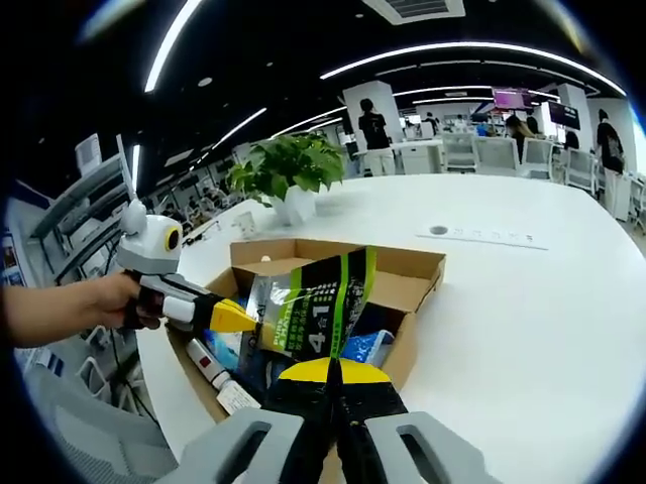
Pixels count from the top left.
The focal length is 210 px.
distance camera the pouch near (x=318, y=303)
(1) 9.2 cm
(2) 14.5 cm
2

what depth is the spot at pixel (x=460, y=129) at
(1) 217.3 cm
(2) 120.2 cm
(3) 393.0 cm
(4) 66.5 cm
3

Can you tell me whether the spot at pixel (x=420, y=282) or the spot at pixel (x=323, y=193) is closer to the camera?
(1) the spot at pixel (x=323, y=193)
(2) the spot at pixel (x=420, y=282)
2

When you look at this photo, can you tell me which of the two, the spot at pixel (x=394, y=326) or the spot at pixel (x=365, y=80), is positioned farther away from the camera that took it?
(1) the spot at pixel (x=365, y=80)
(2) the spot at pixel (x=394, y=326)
1

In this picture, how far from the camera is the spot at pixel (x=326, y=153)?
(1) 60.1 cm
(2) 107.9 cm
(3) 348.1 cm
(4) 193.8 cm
1

